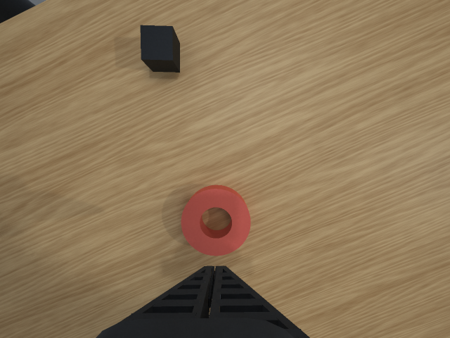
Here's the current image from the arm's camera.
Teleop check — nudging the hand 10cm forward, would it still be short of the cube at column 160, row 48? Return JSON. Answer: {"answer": false}
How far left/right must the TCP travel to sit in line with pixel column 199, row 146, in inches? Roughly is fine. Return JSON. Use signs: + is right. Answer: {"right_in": -1}
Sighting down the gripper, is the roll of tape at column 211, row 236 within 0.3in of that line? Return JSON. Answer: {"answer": false}
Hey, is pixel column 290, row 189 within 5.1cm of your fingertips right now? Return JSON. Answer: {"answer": false}
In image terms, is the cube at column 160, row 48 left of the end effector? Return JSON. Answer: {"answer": true}
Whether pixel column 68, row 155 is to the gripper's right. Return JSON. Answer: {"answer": false}
